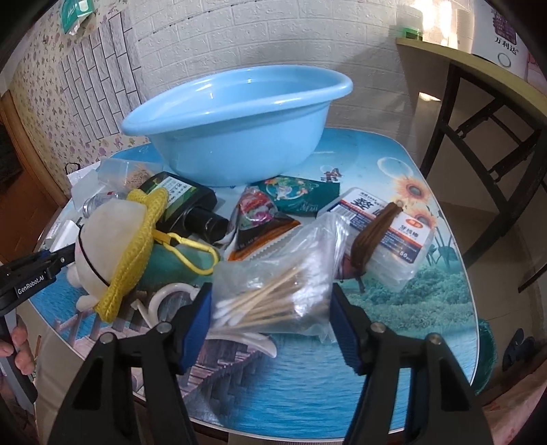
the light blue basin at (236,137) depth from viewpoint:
14.3 centimetres.
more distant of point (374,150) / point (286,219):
Point (374,150).
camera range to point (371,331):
7.1 centimetres.
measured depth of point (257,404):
9.0 centimetres.
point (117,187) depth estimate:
18.5 centimetres.
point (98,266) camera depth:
10.1 centimetres.
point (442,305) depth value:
11.2 centimetres.
